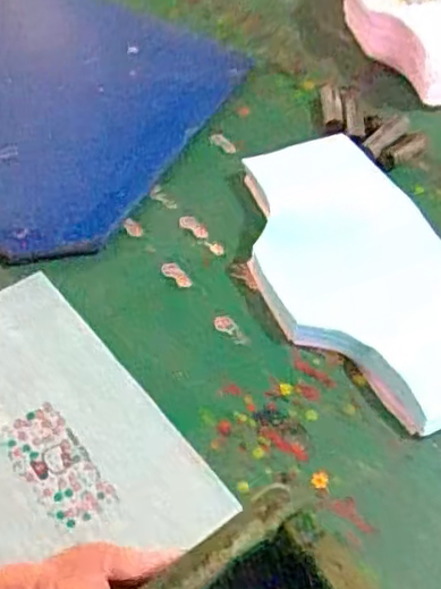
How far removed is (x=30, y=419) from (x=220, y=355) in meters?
0.165

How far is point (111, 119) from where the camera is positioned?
0.755 m

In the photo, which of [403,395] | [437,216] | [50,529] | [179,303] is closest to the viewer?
[50,529]

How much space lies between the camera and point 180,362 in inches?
24.47

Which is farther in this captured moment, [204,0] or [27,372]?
[204,0]

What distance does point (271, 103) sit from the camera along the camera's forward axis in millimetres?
837

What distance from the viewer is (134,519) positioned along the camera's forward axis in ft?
1.735

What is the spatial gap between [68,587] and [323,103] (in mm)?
594

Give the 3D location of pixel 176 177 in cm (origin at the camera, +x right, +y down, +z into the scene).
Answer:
(-4.5, -11.7, 76.0)

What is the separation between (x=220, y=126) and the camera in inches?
31.76

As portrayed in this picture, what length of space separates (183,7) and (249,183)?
27.4 cm

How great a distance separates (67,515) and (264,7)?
26.30 inches

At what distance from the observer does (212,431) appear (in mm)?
583

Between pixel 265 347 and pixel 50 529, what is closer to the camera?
pixel 50 529

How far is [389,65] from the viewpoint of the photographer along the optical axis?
0.864 metres

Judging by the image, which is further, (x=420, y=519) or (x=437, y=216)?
(x=437, y=216)

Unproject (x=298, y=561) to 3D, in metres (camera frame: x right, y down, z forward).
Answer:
(0.048, 0.165, 0.461)

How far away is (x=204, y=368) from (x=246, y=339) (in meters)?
0.048

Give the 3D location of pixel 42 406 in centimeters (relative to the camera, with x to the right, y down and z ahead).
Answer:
(-14.2, 8.9, 58.6)

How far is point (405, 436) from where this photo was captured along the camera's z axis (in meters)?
0.595

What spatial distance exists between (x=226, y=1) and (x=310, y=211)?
1.156 ft

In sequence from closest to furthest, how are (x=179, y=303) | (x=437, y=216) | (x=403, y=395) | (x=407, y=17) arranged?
(x=403, y=395), (x=179, y=303), (x=437, y=216), (x=407, y=17)

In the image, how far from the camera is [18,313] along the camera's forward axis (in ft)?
2.073
